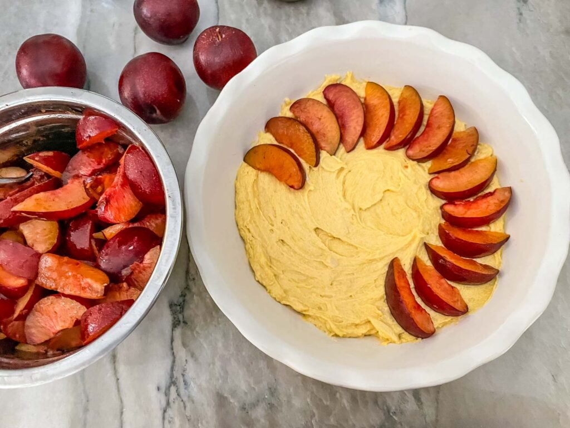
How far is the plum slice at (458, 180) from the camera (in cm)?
34.3
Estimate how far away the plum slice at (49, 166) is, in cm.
31.1
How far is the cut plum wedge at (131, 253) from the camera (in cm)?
28.6
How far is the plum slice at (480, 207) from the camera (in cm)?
33.7
